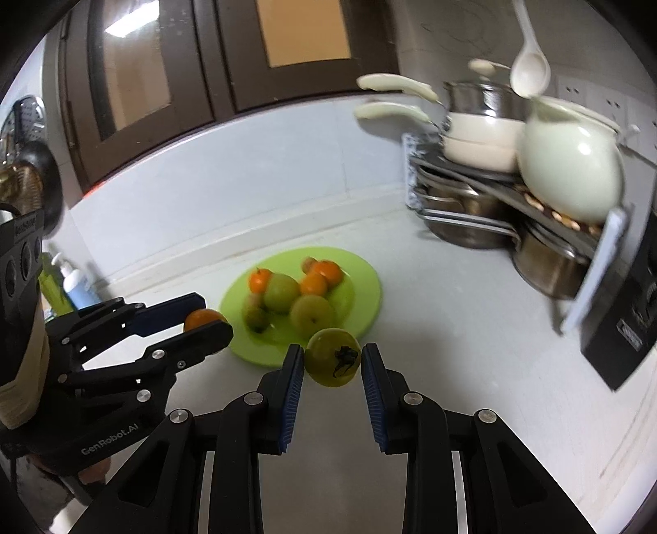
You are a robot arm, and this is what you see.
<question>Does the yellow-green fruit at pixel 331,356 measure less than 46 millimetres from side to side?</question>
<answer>yes</answer>
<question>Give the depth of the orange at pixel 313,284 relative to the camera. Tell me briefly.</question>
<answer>It's roughly 303 millimetres from the lens.</answer>
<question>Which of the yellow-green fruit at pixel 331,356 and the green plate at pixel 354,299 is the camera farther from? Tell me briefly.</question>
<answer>Looks like the green plate.</answer>
